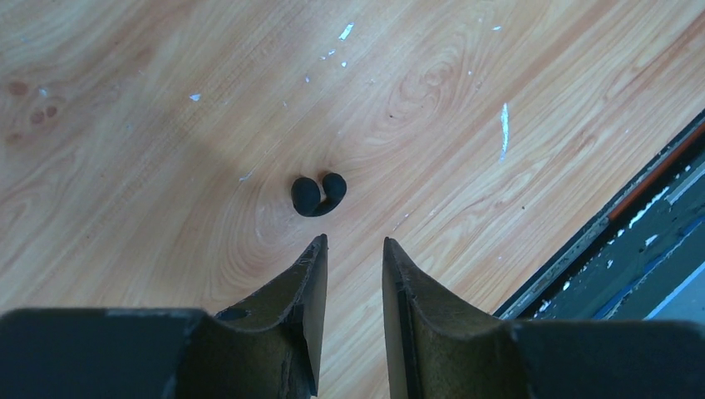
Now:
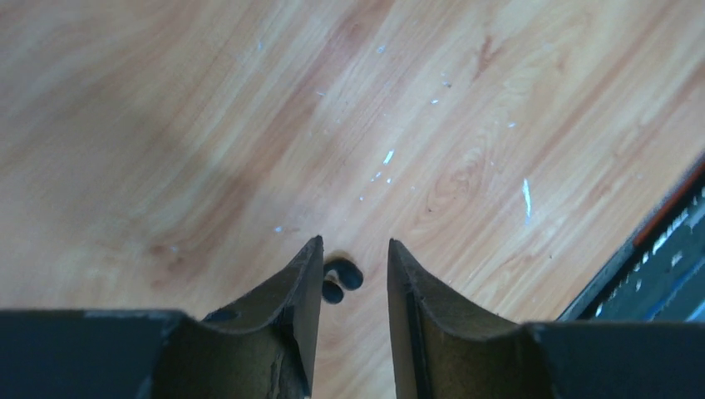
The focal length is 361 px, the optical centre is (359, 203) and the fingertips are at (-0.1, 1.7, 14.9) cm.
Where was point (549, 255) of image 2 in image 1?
[521, 205]
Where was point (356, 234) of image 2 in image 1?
[295, 130]
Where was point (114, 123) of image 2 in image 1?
out of view
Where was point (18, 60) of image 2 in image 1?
out of view
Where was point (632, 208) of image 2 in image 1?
[615, 167]
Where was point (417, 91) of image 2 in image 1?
out of view
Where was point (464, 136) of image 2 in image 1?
[440, 28]
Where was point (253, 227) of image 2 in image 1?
[162, 85]
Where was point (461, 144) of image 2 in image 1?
[436, 37]
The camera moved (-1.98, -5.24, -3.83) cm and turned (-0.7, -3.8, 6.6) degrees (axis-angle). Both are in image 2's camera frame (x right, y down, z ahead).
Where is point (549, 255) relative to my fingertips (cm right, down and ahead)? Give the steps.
In image 1: (521, 205)
Lens distortion: small
Without the rotation = (521, 205) rotated by (0.7, 3.8, -6.6) degrees = (550, 180)
Parallax in y = 180 - 255 = -75 px
Pixels from centre = 180 - 203 = -23 px
Depth = (focal length * move down - pixels from centre * move ahead) / parallax = (361 * (-5.24) - (-23) * (-3.83)) / (-75) = (-1891.64 - 88.09) / (-75) = -1979.73 / (-75) = 26.4 cm
Right of the camera = (x - centre x) * depth / focal length = (549 - 359) * 26.4 / 361 = 13.9 cm
Down from the camera = (y - centre y) * depth / focal length = (255 - 203) * 26.4 / 361 = 3.8 cm
Offset = (right, down, depth) - fingertips = (13.9, 3.8, 26.4) - (-0.1, 1.7, 14.9) = (14.0, 2.1, 11.5) cm
Would the fingertips close on that exact spot? no
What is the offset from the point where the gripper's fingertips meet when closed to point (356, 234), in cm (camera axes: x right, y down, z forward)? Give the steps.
In image 1: (295, 130)
Lens distortion: small
Without the rotation = (295, 130) rotated by (0.7, 3.8, -6.6) degrees = (311, 133)
Parallax in y = 133 - 234 = -101 px
Pixels from centre = 133 - 203 = -70 px
Depth = (focal length * move down - pixels from centre * move ahead) / parallax = (361 * (-5.24) - (-70) * (-3.83)) / (-101) = (-1891.64 - 268.1) / (-101) = -2159.74 / (-101) = 21.4 cm
Right of the camera = (x - centre x) * depth / focal length = (356 - 359) * 21.4 / 361 = -0.2 cm
Down from the camera = (y - centre y) * depth / focal length = (234 - 203) * 21.4 / 361 = 1.8 cm
Offset = (right, down, depth) - fingertips = (-0.2, 1.8, 21.4) - (-0.1, 1.7, 14.9) = (-0.1, 0.1, 6.5) cm
Would the fingertips close on that exact spot? no
